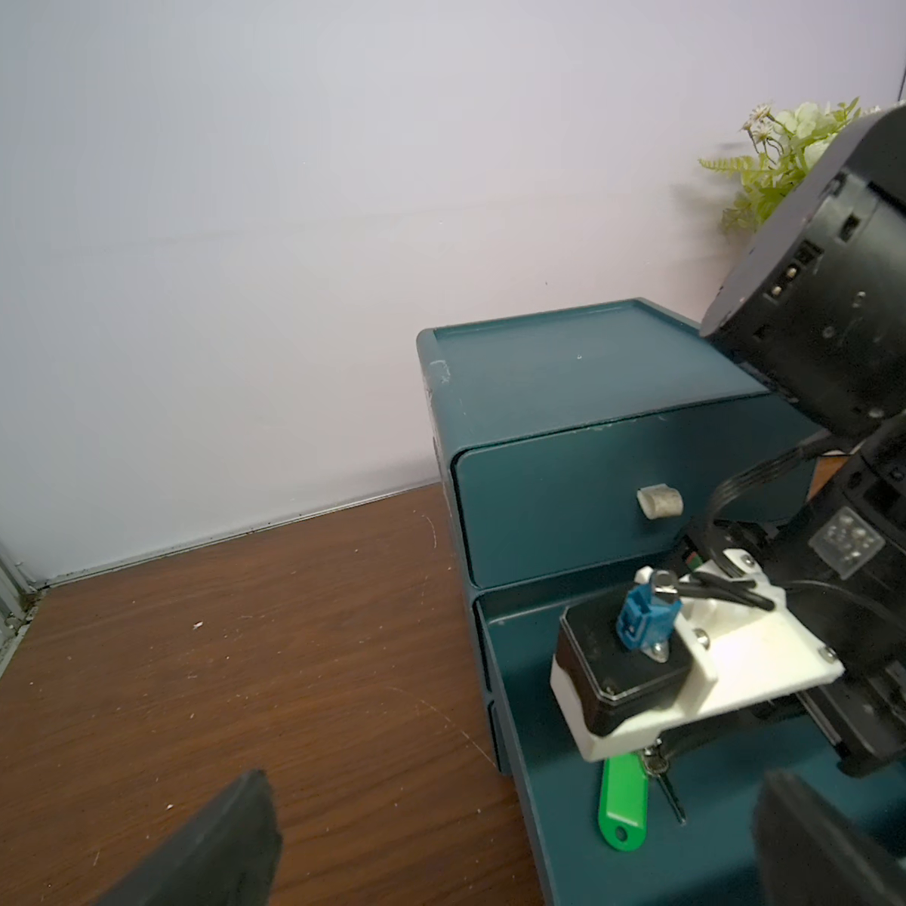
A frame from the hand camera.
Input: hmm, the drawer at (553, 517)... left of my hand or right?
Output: Right.
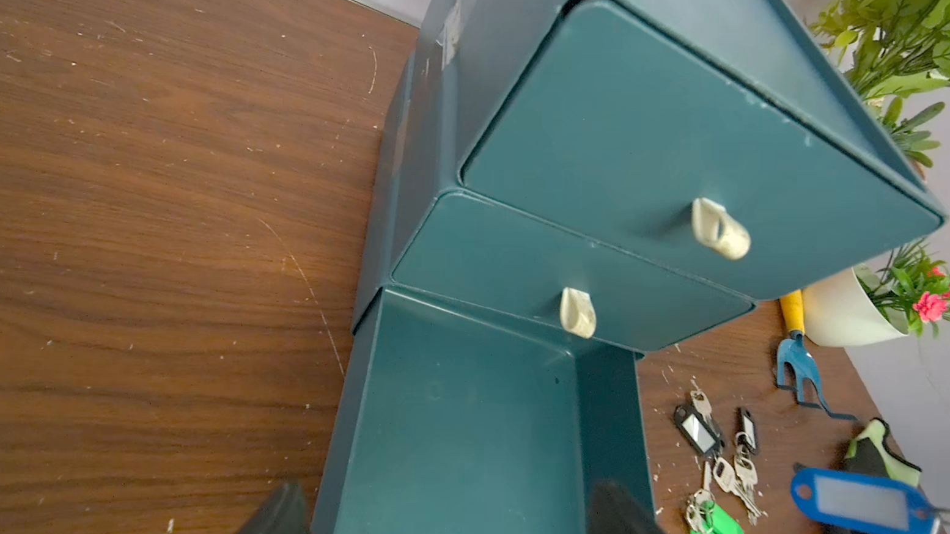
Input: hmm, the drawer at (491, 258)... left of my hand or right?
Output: Right.
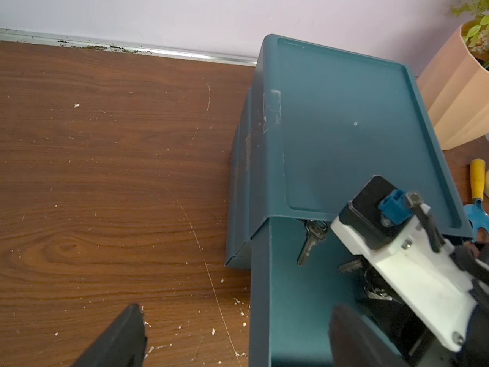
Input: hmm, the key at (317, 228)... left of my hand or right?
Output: Right.
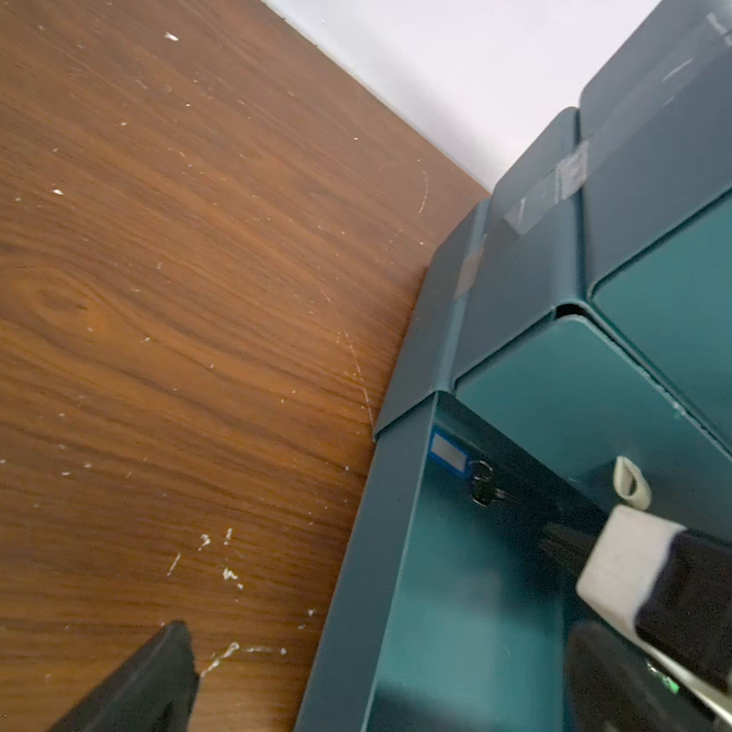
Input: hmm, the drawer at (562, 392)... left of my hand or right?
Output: Right.
